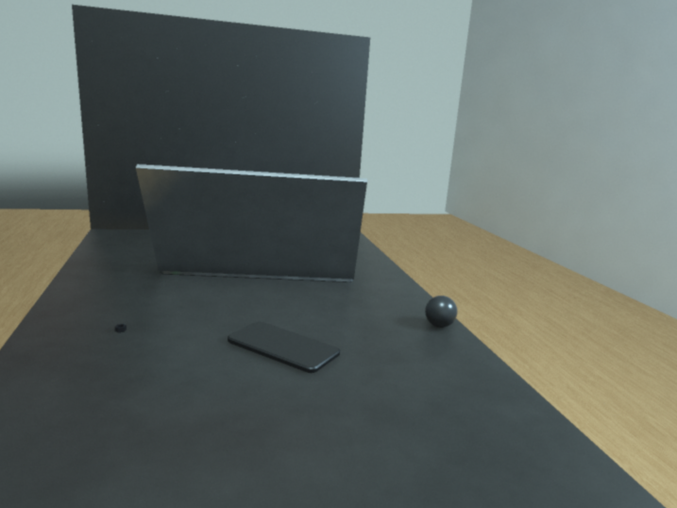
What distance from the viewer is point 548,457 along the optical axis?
499mm

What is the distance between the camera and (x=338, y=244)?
2.902 feet

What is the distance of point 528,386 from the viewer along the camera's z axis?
627mm

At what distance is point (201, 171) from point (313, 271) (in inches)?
10.42

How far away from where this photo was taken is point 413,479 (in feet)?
1.507

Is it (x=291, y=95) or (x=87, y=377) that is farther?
(x=291, y=95)

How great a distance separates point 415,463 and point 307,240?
0.470 m

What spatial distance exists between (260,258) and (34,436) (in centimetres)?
47.1

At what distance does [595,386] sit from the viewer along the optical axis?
2.353 m

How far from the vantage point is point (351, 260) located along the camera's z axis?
35.82 inches

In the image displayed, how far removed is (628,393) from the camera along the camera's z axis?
91.09 inches

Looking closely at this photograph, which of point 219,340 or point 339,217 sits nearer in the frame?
point 219,340

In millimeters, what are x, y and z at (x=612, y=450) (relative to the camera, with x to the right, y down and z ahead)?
(1024, 736, 1903)

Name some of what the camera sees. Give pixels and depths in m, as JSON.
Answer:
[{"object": "ball", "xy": [441, 311], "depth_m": 0.753}, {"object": "phone", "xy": [284, 347], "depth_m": 0.670}, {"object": "laptop", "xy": [253, 223], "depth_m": 0.852}]

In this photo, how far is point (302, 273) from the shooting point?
93.0cm

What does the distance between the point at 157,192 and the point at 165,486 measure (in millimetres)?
491

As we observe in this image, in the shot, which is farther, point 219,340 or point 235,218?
point 235,218

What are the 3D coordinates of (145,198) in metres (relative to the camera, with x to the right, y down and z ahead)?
(-0.299, -0.086, 0.816)
